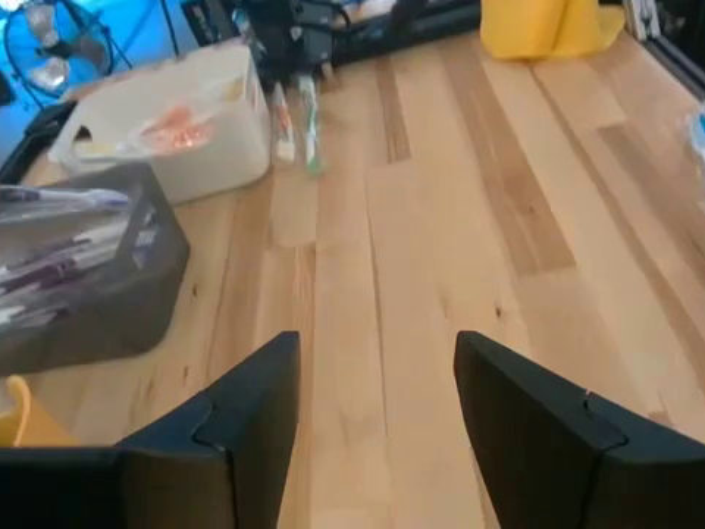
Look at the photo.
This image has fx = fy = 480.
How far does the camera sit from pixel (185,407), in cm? 6.7 cm
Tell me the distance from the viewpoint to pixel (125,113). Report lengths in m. 0.508 m
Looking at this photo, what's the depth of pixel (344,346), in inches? 12.3 in
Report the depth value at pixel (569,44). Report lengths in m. 0.469 m
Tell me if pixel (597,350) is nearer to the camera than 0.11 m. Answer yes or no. No
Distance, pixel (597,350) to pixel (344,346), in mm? 150 mm
